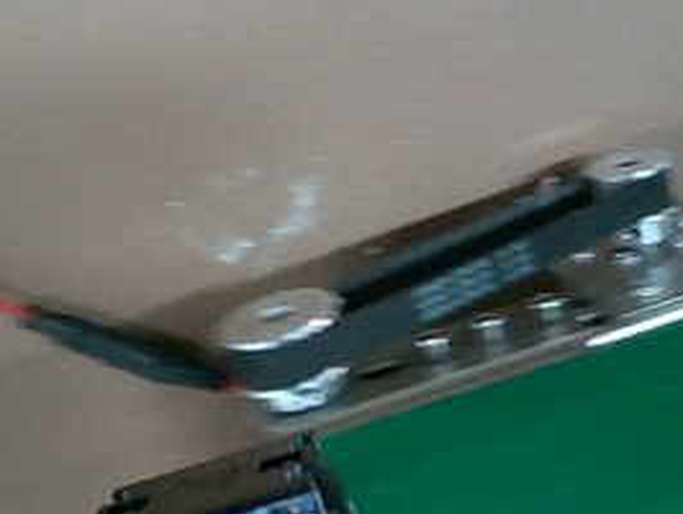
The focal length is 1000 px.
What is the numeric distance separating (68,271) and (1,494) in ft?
0.24

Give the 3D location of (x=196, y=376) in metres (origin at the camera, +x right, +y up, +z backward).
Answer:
(-0.042, -0.035, -0.290)

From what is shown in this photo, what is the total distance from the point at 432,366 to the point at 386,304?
19 millimetres

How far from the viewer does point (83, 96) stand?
0.868ft

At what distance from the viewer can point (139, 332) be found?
0.941 feet

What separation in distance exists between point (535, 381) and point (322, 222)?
0.268 ft

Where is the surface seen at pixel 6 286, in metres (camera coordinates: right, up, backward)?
(-0.093, -0.008, -0.276)

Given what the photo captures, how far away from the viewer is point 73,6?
257 millimetres

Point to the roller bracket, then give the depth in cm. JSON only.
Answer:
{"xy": [448, 294], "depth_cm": 23.8}

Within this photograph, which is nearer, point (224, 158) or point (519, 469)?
point (519, 469)

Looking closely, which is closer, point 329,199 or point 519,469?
point 519,469

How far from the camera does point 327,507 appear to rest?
13.9 centimetres

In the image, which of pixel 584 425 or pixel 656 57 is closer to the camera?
pixel 584 425

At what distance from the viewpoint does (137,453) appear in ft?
0.98

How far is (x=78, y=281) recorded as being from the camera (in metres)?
0.28

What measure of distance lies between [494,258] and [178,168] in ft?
0.30

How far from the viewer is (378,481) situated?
0.24 m

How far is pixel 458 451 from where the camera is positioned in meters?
0.24
